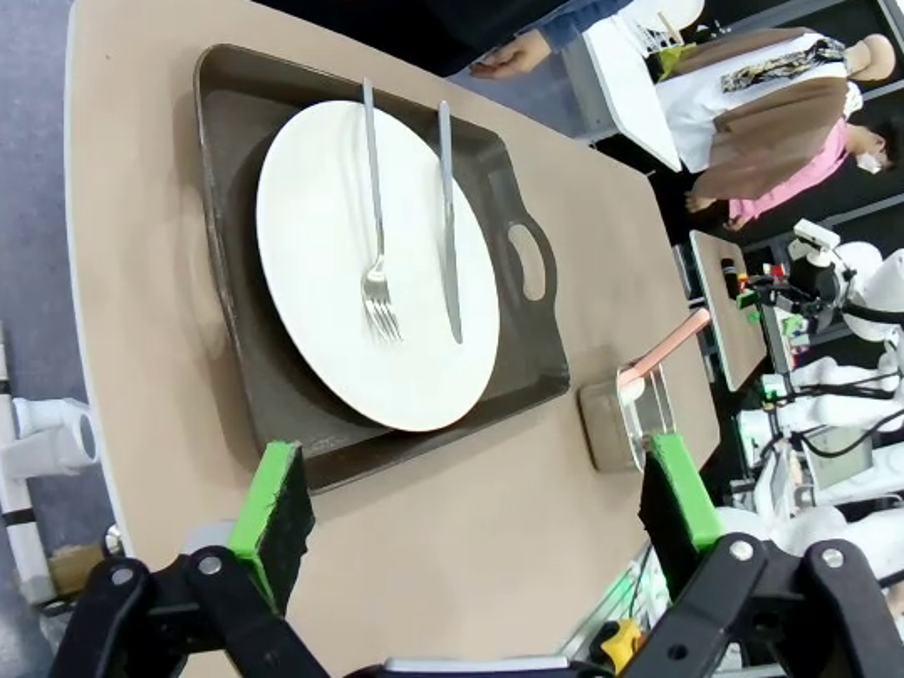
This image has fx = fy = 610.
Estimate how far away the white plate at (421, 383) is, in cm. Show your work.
Physical span ~ 25.0 cm
Edge pixels: (301, 112), (454, 420)
Span in pixels = sqrt((454 - 301)**2 + (420 - 112)**2) = 344 px
Distance from the camera = focal length * physical span / span in pixels = 610 * 25.0 / 344 = 44.3 cm
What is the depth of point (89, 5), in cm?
30.1
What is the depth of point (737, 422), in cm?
200.9
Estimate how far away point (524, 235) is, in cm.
68.7
